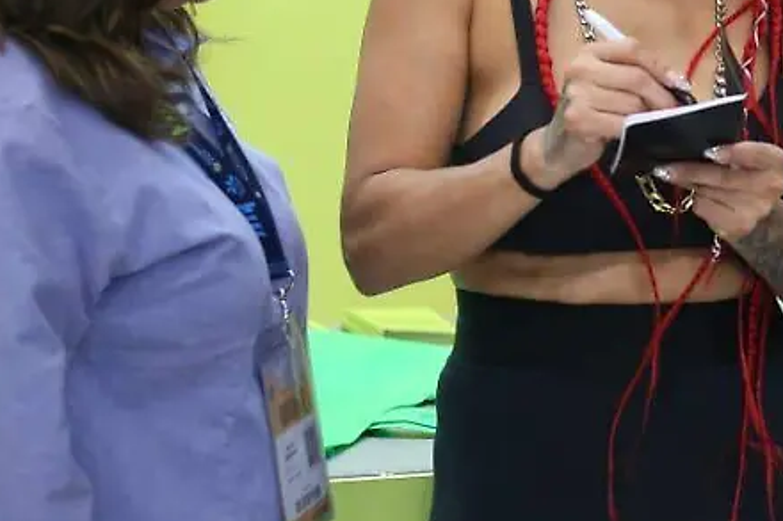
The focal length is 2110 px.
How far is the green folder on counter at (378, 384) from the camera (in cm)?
260.7
